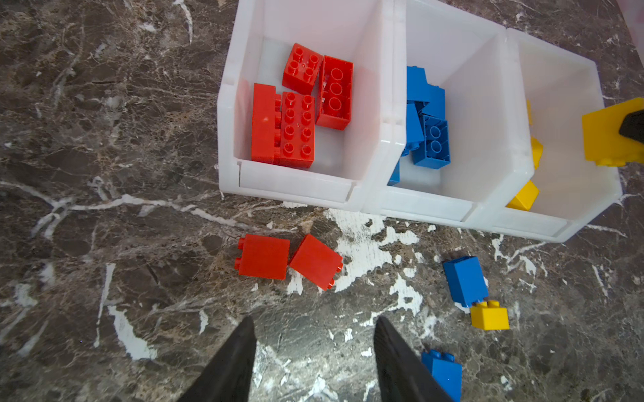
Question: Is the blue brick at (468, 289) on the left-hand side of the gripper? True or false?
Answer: false

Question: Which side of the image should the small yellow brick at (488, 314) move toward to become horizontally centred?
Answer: left

